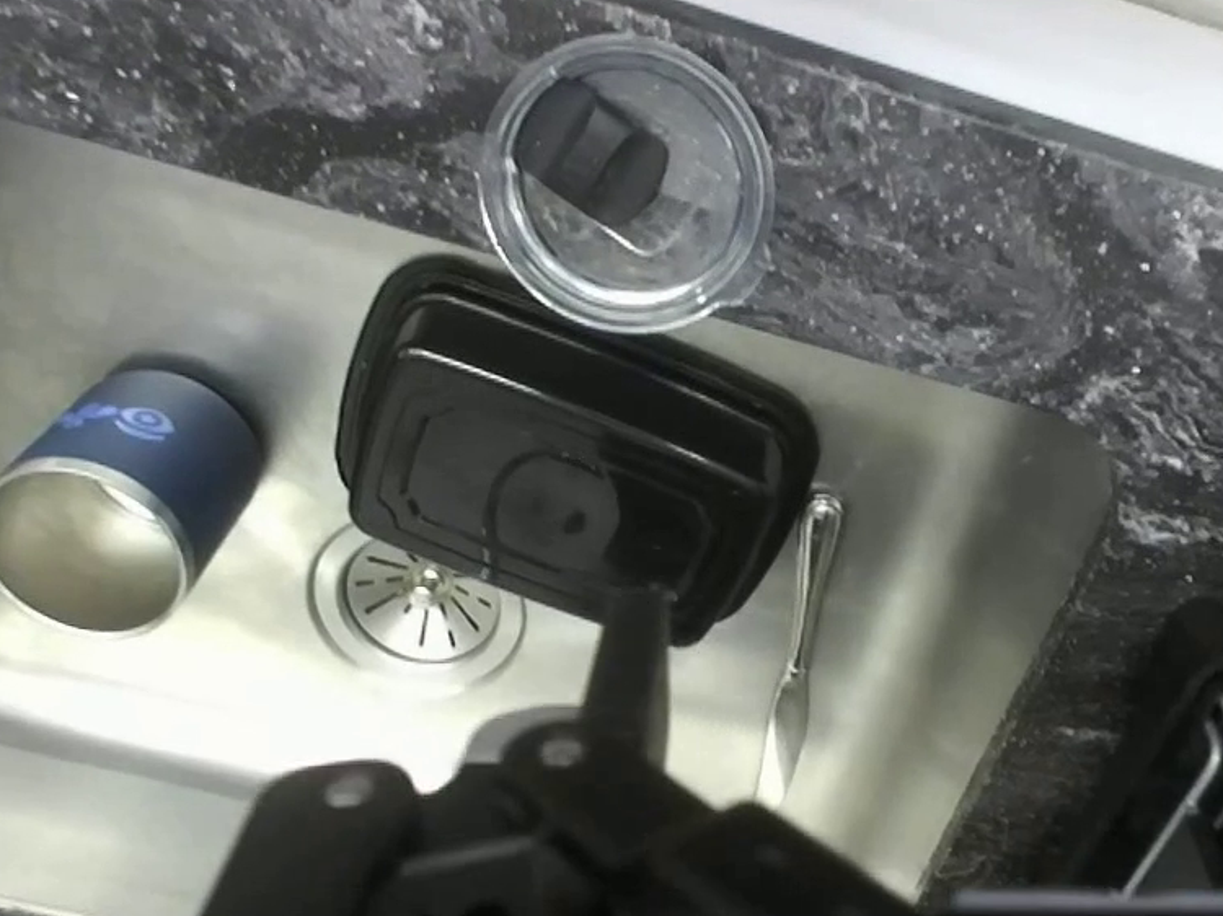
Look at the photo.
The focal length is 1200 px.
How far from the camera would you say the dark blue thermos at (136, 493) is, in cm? 51.1 cm or so.
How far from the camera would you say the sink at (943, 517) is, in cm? 61.2 cm or so.
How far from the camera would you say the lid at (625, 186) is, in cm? 37.8 cm or so.
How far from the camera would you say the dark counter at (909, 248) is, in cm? 38.0 cm or so.
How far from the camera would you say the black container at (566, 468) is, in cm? 55.4 cm or so.
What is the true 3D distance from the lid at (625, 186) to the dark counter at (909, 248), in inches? Looks like 3.6 in.
